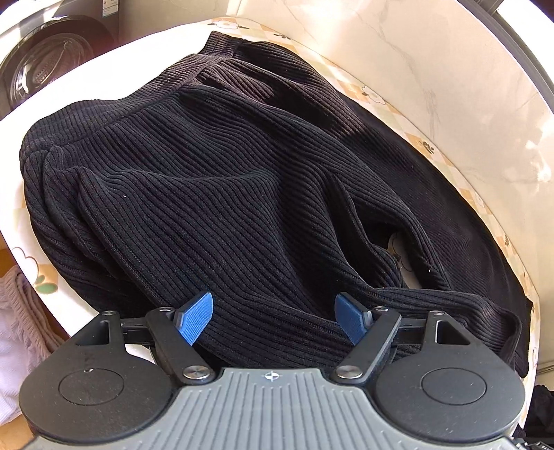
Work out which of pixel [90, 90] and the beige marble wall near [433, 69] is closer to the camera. Pixel [90, 90]
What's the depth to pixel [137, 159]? About 20.3 cm
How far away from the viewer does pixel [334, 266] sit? About 20.5 cm
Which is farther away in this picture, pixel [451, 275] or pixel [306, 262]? Pixel [451, 275]
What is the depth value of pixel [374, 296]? About 19.4 cm
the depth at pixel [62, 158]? About 15.4 cm
